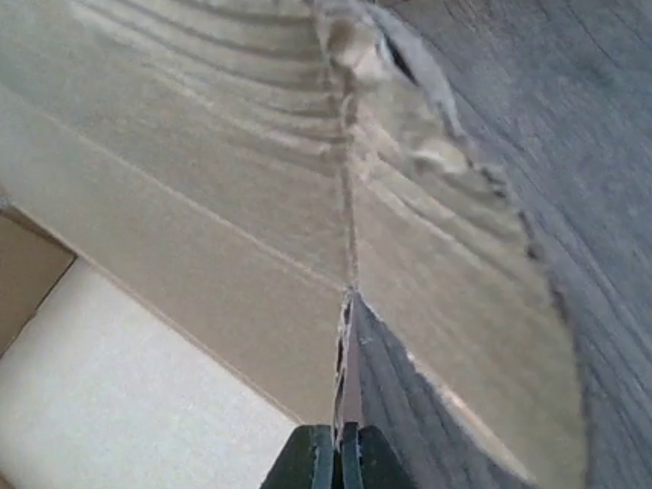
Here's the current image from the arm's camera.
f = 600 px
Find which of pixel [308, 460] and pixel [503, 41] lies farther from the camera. That's pixel [503, 41].
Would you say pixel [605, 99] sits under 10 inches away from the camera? no
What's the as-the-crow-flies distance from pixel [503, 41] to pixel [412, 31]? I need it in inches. ~2.7 inches
